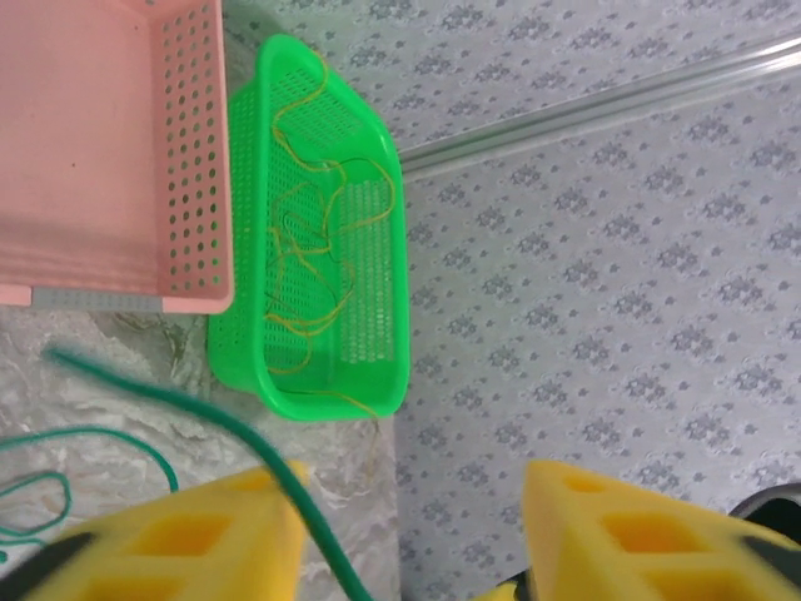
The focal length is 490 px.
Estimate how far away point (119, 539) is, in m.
0.063
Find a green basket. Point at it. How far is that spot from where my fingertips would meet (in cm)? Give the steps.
Where the fingertips would meet: pixel (413, 486), depth: about 9.3 cm
Green basket: pixel (377, 139), depth: about 63.7 cm
Ahead = object depth - fingertip depth = 63.7 - 9.3 = 54.4 cm
Right of the fingertips: about -3.9 cm
Down from the fingertips: about -24.5 cm
Distance = sqrt(ahead^2 + right^2 + down^2) = sqrt(54.4^2 + (-3.9)^2 + (-24.5)^2) = 59.8 cm
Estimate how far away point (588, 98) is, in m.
0.732
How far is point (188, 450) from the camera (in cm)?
42.7
